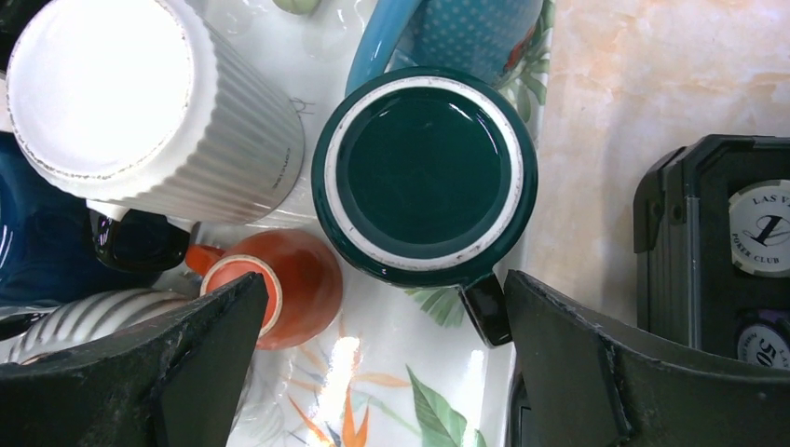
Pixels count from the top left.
Tell me the x, y, z offset in millimetres from the gripper's fingertips to the small orange cup, along camera axes x right, y down, z forward.
[-47, -7, 42]

